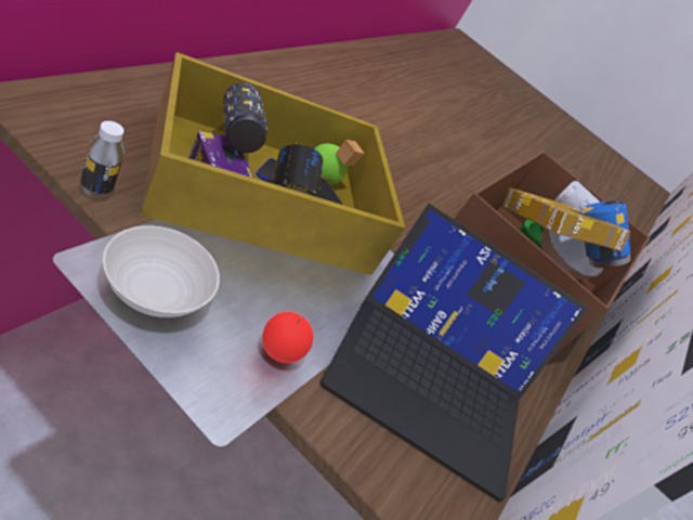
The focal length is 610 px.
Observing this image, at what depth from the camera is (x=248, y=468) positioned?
1.582m

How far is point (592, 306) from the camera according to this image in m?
1.042

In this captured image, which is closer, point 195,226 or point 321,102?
point 195,226

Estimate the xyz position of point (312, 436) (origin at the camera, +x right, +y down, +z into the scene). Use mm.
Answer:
(-44, 229, 796)

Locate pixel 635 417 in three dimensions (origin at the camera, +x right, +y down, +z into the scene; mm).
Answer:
(331, 181, 703)

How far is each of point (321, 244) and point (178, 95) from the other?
1.275ft

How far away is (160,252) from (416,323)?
1.377 ft

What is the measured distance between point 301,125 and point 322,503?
3.265ft

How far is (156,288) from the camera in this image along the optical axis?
83.9cm

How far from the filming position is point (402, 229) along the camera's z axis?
1.010m

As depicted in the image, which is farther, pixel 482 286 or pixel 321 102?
pixel 321 102

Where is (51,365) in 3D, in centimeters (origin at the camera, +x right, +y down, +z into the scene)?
(-73.6, 26.4, 153.0)

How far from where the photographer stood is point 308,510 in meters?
1.577

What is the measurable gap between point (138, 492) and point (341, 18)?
1.321m

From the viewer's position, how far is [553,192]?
1.416m

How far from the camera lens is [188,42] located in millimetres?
1287

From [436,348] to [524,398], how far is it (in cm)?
18.2

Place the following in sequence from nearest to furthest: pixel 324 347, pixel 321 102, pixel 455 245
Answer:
pixel 324 347
pixel 455 245
pixel 321 102

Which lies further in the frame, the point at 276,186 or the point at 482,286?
the point at 482,286

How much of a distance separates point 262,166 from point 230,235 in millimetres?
214

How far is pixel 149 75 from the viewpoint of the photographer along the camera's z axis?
119.6 cm

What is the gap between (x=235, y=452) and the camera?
62.86 inches

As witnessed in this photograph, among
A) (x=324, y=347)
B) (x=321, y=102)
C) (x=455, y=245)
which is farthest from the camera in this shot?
(x=321, y=102)
